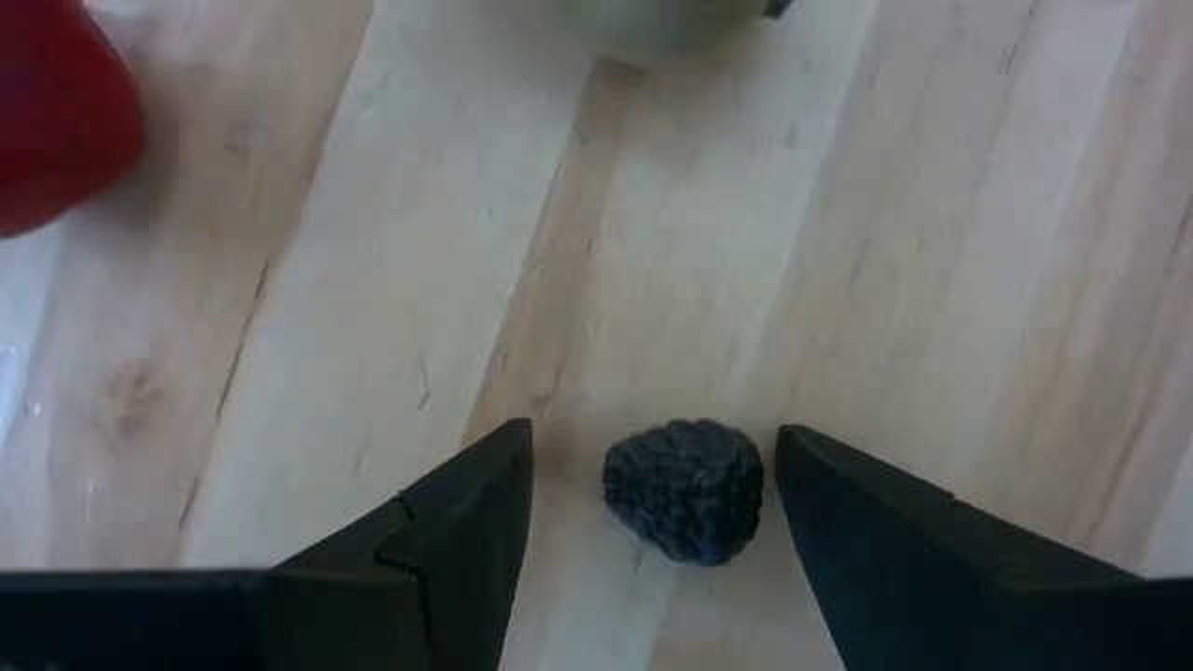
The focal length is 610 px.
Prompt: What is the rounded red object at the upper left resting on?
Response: A pale wooden surface

Prompt: What would you say the width of the small dark berry at (688, 489) is?
Response: 2.5 centimetres

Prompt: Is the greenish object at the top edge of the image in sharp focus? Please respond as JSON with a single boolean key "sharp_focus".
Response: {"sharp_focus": false}

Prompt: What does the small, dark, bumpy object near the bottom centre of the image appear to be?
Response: It appears to be a dark berry, such as a blackberry.

